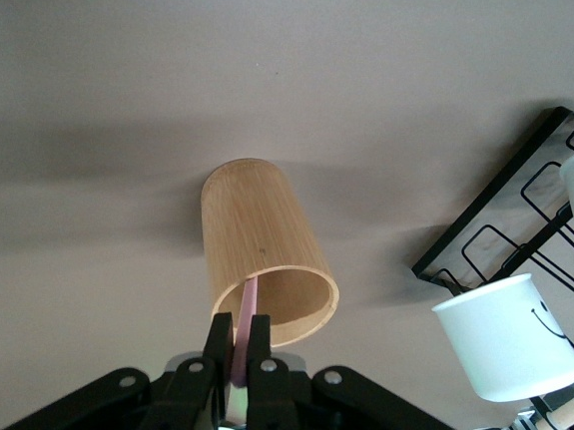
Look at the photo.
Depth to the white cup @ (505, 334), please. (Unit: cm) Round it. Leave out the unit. 31
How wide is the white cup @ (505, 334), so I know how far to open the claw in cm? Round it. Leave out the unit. 8
